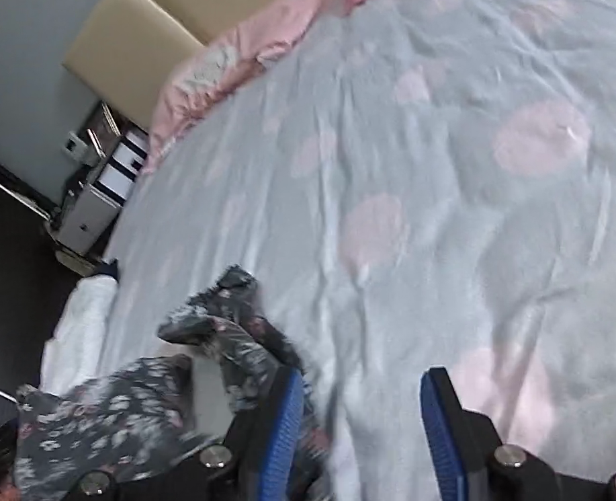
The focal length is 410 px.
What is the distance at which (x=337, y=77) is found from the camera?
21.55 inches

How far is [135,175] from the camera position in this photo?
56.66 inches

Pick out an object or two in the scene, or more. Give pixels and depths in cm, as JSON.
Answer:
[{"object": "bed", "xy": [534, 118], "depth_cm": 25.3}]

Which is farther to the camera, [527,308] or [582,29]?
[582,29]

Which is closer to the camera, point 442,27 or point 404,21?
point 442,27

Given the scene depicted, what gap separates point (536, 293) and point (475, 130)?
153 mm

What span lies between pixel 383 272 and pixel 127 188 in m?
1.35

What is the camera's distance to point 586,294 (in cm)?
16.8

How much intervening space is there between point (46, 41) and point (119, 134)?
1.758ft

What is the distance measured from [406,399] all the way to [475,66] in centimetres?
30.1

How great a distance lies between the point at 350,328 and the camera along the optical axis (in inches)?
11.06

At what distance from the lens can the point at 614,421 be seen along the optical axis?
12.9cm

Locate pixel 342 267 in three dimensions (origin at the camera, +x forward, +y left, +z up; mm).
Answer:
(323, -27, -13)

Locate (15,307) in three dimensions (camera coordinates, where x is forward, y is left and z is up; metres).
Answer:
(1.550, 1.363, -0.237)

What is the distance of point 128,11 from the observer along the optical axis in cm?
110.9

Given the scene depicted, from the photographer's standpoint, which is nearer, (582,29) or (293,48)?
(582,29)

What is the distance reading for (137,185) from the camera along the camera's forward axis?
4.018 feet

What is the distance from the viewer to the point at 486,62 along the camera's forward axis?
0.33m
